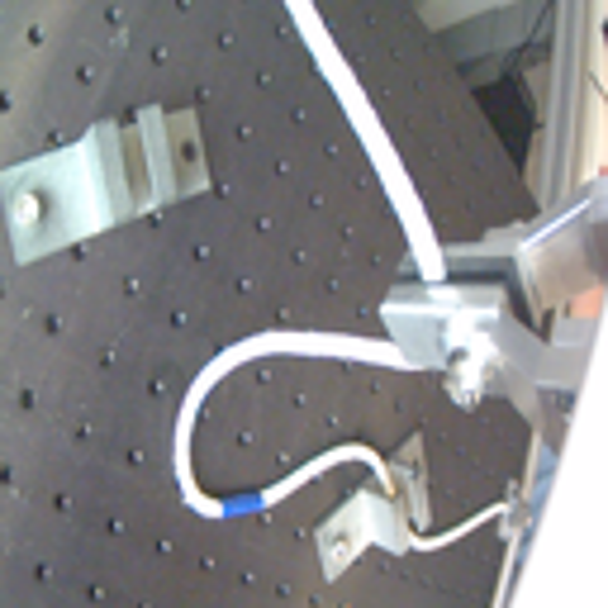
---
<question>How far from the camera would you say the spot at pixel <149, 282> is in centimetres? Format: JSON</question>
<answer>{"estimate_cm": 21.1}</answer>
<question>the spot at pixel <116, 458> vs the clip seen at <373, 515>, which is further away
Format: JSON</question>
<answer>{"estimate": "clip seen at <373, 515>"}</answer>
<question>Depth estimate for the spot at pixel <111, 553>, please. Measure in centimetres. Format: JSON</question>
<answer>{"estimate_cm": 20.0}</answer>
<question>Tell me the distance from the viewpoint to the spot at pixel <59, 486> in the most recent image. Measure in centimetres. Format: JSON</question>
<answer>{"estimate_cm": 18.7}</answer>
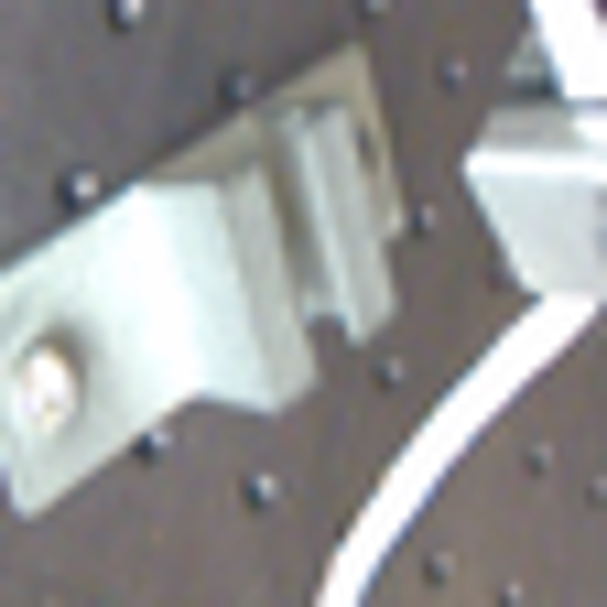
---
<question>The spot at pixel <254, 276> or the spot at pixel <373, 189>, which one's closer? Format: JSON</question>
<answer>{"estimate": "spot at pixel <254, 276>"}</answer>
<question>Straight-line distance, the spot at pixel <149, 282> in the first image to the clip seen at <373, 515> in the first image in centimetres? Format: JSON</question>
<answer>{"estimate_cm": 16.5}</answer>
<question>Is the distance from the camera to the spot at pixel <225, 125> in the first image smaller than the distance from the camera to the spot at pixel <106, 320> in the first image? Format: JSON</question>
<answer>{"estimate": false}</answer>
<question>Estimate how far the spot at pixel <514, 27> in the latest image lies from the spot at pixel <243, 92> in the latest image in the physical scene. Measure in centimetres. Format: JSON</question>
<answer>{"estimate_cm": 7.6}</answer>
